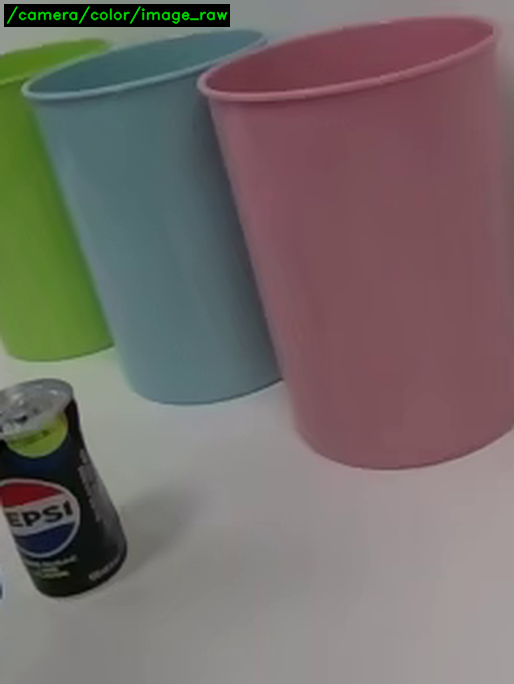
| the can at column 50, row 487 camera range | 46.2 cm |
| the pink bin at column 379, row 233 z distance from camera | 45.7 cm |
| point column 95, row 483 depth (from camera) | 48.3 cm |
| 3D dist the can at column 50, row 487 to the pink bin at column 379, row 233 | 20.3 cm |
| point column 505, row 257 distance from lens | 50.2 cm |
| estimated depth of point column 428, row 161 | 44.4 cm |
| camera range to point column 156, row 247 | 58.5 cm |
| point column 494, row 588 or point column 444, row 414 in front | point column 494, row 588 |
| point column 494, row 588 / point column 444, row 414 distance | 10.8 cm |
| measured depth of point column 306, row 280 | 48.5 cm |
